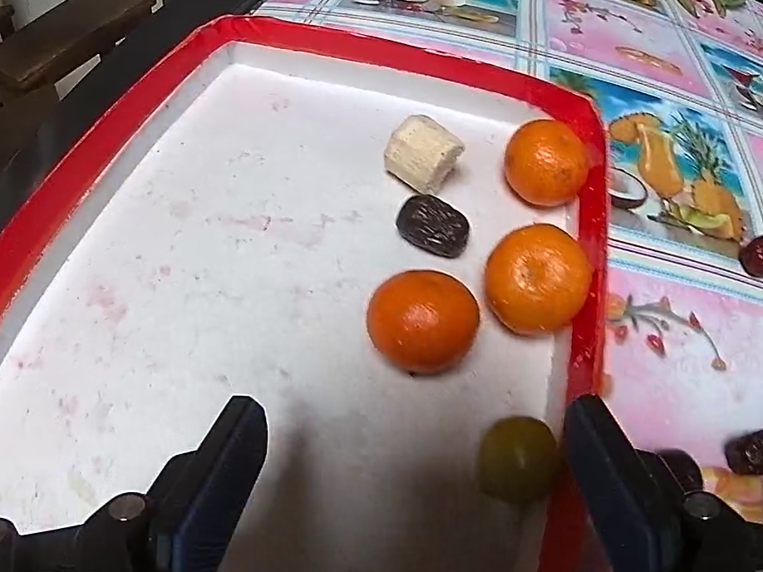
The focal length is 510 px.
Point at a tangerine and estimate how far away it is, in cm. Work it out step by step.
Position in the image: (423, 318)
Edge pixels: (366, 322), (478, 322)
Apparent size = 478 - 366 = 112 px
Physical size ~ 3.3 cm
Depth = focal length * physical size / apparent size = 510 * 3.3 / 112 = 15.0 cm
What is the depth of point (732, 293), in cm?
20.6
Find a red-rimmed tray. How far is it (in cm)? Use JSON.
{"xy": [164, 179], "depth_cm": 20.2}
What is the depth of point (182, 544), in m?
0.066
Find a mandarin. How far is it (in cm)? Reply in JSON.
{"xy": [543, 156], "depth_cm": 19.4}
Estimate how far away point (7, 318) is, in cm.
14.7
